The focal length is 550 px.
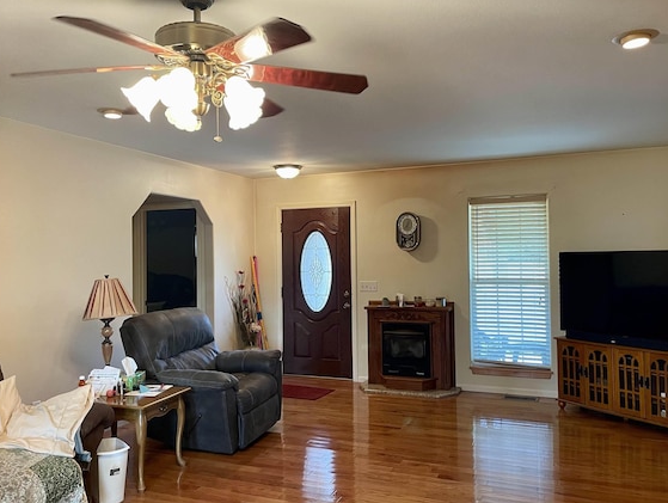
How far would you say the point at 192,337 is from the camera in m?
4.54

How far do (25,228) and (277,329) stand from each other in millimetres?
3407

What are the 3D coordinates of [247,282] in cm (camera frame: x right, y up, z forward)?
(-104, -38, 669)

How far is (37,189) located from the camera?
398cm

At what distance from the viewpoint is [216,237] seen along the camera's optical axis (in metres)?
6.06

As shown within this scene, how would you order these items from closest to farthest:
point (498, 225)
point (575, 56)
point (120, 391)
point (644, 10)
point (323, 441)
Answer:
point (644, 10)
point (575, 56)
point (120, 391)
point (323, 441)
point (498, 225)

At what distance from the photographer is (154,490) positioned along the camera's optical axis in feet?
10.9

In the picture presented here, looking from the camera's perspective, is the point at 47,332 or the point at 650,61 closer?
the point at 650,61

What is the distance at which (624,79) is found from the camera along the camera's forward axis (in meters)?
3.15

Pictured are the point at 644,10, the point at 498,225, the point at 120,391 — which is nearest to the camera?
the point at 644,10

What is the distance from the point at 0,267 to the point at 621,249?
17.1 feet

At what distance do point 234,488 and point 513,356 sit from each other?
3.41 meters

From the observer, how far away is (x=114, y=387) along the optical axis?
3.46 m

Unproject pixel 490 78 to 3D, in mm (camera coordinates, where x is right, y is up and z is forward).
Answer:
(864, 956, 3077)

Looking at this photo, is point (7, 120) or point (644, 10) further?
point (7, 120)

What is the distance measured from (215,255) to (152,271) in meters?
0.97

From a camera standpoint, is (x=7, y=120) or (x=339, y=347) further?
(x=339, y=347)

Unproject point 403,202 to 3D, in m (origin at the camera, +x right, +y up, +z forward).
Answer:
(0.77, 0.54, 6.16)

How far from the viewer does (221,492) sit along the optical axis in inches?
130

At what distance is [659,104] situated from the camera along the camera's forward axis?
369 cm

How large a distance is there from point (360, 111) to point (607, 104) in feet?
5.31

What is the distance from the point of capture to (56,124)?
3956mm

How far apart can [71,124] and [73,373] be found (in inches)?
73.4
